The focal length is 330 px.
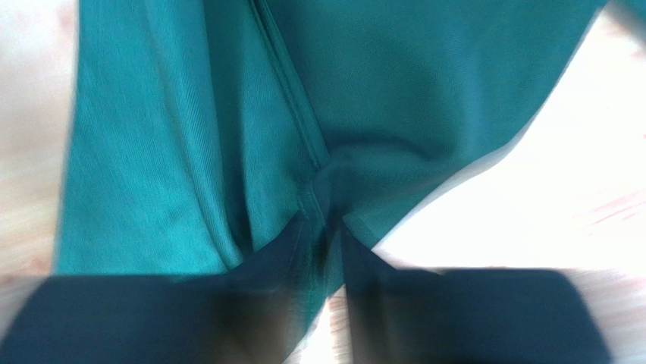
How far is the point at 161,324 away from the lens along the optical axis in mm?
31

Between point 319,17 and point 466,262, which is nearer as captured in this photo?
point 319,17

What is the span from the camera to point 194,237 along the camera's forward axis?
153 mm

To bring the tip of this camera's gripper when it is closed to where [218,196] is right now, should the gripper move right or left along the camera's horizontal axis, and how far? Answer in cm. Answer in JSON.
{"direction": "left", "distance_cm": 4.4}

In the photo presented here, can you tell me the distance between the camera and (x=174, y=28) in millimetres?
124

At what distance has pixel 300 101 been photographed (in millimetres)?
138

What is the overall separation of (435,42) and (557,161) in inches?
3.46

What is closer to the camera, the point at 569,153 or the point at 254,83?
the point at 254,83

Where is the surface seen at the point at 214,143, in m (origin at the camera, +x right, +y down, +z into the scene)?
(-0.044, -0.015, 0.139)

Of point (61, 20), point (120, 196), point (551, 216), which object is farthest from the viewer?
point (551, 216)

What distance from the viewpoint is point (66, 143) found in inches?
5.39

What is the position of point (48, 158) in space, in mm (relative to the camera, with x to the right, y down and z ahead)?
(-115, -9, 138)

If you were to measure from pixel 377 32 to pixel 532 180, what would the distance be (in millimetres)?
106

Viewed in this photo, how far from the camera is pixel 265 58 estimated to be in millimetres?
132

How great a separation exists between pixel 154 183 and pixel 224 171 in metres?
0.032

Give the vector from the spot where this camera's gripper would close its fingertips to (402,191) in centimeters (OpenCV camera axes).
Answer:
(4.0, -1.2, 0.2)

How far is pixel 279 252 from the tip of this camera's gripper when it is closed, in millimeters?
56

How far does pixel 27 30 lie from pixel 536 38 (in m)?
0.204

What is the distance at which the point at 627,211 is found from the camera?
0.171 m

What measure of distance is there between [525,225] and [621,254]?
0.063 meters

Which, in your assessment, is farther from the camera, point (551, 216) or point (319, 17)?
point (551, 216)

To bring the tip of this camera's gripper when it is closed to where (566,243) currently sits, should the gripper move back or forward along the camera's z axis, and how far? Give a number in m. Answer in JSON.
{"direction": "forward", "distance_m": 0.025}

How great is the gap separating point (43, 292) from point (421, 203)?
14.8 cm

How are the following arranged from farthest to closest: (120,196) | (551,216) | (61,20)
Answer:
(551,216), (120,196), (61,20)

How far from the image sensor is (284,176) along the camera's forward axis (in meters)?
0.145

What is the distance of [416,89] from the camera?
138mm

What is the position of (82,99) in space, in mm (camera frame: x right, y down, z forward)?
(-96, -33, 132)
